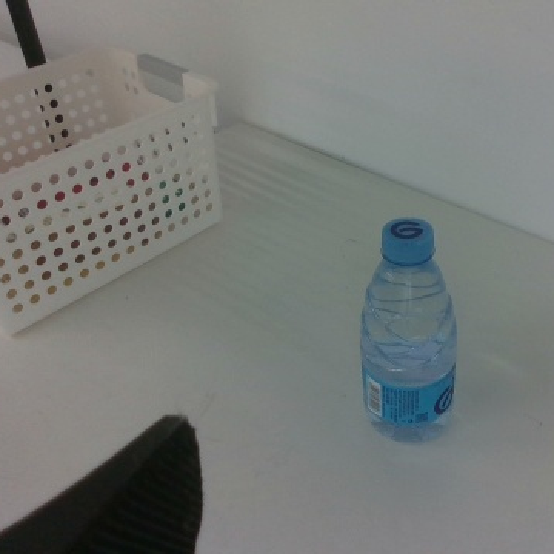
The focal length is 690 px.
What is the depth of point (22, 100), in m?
0.665
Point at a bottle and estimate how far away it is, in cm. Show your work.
Position in the image: (407, 316)
Edges: (362, 330), (456, 330)
Size in pixels = 456 − 362 = 94 px
Actual size ≈ 6.1 cm
Distance from the camera = focal length × actual size / size in pixels = 690 × 6.1 / 94 = 44.8 cm
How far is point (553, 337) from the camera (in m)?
0.575
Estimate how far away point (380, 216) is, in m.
0.726
